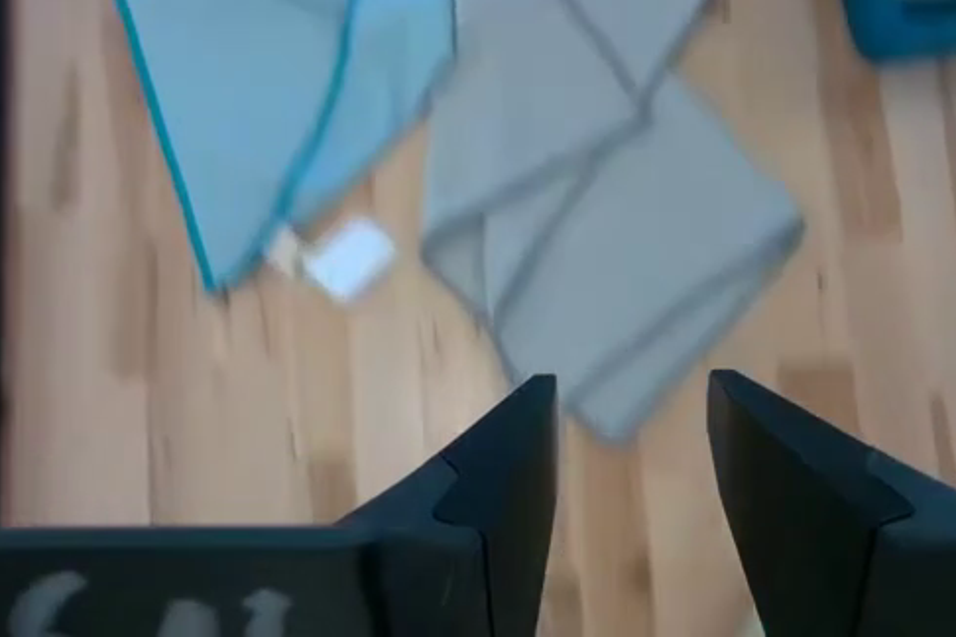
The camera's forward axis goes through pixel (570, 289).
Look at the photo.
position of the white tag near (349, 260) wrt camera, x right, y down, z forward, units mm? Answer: -141, -19, 404
